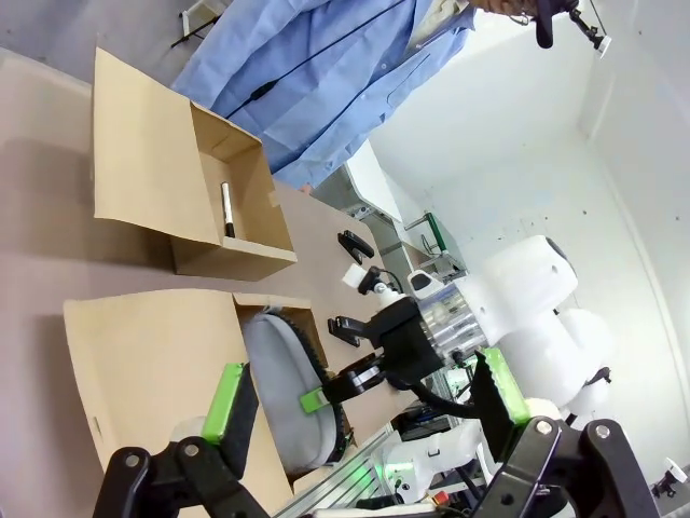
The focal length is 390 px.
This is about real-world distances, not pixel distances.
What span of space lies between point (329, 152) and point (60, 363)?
0.749 m

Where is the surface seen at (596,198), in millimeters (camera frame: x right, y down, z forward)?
(2370, -626, 3120)

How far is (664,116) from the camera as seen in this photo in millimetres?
2090

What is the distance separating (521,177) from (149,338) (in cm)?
381.7

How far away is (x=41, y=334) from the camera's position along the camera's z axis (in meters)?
0.284

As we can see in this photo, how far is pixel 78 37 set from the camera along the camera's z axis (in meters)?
1.327

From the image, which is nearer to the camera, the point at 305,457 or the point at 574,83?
the point at 305,457

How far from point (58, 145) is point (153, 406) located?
0.331 m

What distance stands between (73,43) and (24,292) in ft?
5.750

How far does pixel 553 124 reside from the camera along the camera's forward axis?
10.586 ft

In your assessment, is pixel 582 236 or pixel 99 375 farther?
pixel 582 236

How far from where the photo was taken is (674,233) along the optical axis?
2375mm

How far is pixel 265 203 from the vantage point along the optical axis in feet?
2.123

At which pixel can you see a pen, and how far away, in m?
[229,208], 0.617 m

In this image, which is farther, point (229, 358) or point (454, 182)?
point (454, 182)

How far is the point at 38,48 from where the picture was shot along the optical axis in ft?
3.589

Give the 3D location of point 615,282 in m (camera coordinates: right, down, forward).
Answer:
(2.364, 0.153, 2.856)

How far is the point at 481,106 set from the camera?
2.894m
